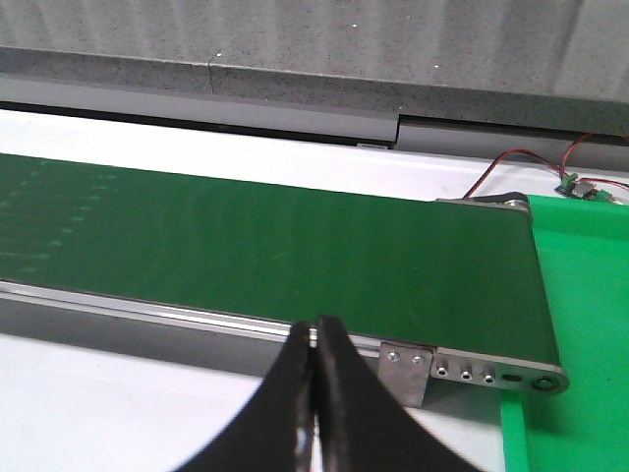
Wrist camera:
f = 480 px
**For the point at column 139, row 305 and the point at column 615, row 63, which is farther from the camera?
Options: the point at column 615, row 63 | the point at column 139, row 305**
the point at column 615, row 63

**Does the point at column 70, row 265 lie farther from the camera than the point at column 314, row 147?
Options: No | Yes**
No

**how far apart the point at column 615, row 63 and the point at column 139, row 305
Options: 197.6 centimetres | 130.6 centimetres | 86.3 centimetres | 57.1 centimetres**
57.1 centimetres

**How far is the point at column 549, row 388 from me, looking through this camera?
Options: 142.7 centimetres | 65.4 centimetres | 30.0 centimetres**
30.0 centimetres

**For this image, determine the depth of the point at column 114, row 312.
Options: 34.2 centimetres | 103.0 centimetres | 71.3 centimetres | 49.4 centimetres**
34.2 centimetres

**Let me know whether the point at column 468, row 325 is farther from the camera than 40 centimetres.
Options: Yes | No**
No

